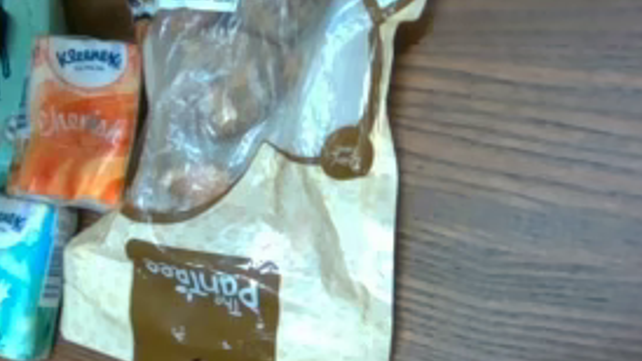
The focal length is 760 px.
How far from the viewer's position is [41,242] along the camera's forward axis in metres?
0.338

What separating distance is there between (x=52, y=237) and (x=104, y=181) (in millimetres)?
39

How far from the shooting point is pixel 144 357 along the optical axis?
0.335 metres

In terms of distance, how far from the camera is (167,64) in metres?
0.325

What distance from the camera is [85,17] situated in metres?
0.380

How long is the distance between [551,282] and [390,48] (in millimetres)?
107

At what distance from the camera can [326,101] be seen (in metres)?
0.323

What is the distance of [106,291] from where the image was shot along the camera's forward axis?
33.7cm

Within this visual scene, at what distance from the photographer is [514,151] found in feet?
1.025

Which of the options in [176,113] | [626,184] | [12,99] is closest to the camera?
[626,184]

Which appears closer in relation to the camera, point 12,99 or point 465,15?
point 465,15

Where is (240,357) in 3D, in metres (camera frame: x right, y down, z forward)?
(-0.034, 0.073, 0.317)

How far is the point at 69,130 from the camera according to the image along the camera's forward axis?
0.329 m

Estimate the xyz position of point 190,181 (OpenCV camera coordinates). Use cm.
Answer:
(-5.6, 0.1, 32.0)

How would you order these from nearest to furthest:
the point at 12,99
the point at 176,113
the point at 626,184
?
1. the point at 626,184
2. the point at 176,113
3. the point at 12,99

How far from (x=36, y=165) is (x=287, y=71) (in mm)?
120

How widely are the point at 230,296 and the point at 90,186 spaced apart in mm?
82

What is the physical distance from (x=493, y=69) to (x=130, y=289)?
0.177 meters

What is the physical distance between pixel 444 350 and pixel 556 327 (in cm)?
4.1

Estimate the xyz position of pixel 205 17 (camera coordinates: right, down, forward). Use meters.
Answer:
(-0.050, -0.070, 0.323)

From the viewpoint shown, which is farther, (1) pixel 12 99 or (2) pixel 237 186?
(1) pixel 12 99

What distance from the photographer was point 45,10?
357 millimetres
